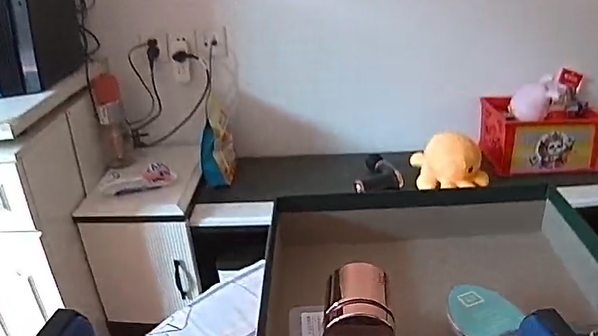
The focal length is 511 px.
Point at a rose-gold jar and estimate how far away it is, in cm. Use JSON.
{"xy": [359, 303], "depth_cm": 30.2}
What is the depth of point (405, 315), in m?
0.389
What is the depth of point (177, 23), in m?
1.344
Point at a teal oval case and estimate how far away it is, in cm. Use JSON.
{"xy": [482, 312], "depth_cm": 33.4}
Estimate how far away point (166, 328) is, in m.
0.393
